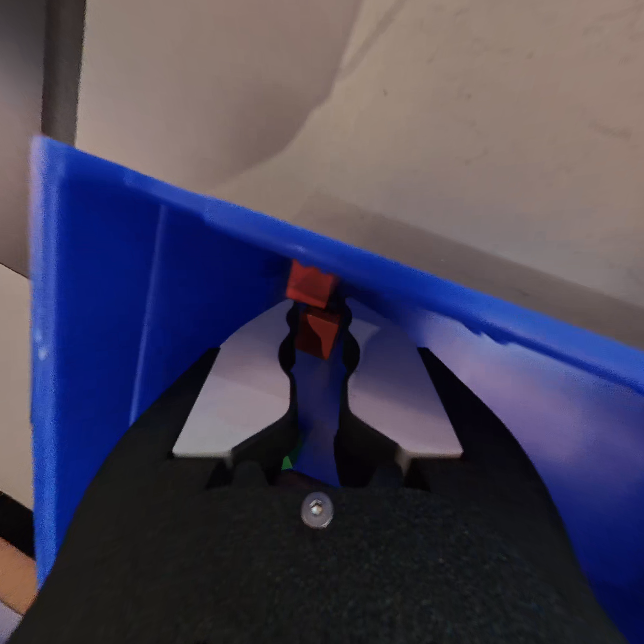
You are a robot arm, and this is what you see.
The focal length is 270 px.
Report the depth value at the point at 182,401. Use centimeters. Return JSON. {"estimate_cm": 7.4}
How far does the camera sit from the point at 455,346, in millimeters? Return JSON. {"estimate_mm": 140}
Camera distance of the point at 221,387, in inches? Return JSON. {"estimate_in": 3.1}
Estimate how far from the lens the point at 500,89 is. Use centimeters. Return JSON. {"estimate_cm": 11.0}
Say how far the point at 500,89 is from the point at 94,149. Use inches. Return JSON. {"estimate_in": 8.4}
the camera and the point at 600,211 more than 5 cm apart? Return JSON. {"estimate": true}
